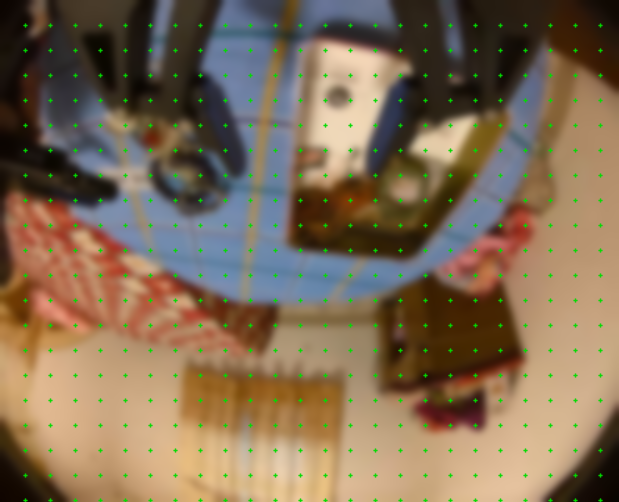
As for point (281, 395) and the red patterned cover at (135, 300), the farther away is point (281, 395).
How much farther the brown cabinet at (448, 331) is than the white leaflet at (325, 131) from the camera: 735 millimeters.
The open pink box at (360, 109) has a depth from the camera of 165 millimeters.
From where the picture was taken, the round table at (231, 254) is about 328 millimeters away.
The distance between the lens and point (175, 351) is 1968 millimeters.
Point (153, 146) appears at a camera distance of 176 millimeters.
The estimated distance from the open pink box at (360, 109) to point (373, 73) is 32 millimeters.
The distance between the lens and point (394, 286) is 385 millimeters.
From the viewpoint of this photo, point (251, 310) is 1096 millimeters away.
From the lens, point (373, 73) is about 140 millimeters away.
